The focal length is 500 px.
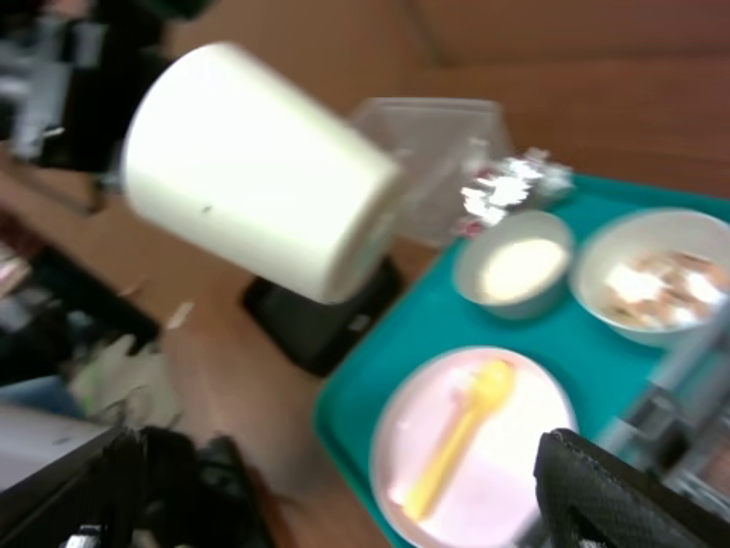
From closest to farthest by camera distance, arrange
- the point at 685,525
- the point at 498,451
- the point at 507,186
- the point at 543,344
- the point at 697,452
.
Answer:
the point at 685,525 → the point at 697,452 → the point at 498,451 → the point at 543,344 → the point at 507,186

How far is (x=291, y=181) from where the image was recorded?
15.5 cm

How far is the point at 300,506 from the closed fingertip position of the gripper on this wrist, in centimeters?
46.9

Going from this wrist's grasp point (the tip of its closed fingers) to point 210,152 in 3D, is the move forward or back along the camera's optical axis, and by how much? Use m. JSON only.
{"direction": "forward", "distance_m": 0.058}

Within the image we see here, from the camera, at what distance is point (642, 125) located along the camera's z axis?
59.0 cm

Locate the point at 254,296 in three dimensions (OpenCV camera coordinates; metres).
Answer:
(-0.187, 0.037, 0.826)

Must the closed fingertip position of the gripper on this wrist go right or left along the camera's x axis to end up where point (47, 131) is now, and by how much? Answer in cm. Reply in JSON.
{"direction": "left", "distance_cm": 12.4}

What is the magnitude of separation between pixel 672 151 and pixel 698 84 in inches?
4.34

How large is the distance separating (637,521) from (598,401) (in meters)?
0.38

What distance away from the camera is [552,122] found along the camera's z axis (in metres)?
0.69

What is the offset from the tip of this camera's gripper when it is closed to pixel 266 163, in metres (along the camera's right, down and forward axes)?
(-0.026, -0.069, 0.060)

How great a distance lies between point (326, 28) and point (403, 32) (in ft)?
0.60

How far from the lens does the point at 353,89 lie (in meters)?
1.03

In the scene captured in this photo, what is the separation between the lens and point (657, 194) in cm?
49.0

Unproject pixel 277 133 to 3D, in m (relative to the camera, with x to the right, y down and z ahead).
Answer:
(-0.028, -0.045, 0.158)

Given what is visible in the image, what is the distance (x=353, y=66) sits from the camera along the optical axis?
3.326ft

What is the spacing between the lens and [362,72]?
1028 mm

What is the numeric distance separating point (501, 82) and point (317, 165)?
30.78 inches

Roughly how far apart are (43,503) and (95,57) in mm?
187

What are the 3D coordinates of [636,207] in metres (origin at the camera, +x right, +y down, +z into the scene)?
(0.274, -0.067, 0.512)

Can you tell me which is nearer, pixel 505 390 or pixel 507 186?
pixel 505 390

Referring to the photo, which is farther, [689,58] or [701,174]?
[689,58]

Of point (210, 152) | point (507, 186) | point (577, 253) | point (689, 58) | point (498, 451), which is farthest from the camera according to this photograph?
point (689, 58)

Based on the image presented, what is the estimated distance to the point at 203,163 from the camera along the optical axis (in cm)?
15.4

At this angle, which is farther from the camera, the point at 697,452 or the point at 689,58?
the point at 689,58

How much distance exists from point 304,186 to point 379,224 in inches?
1.18

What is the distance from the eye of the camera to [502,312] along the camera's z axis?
0.49m
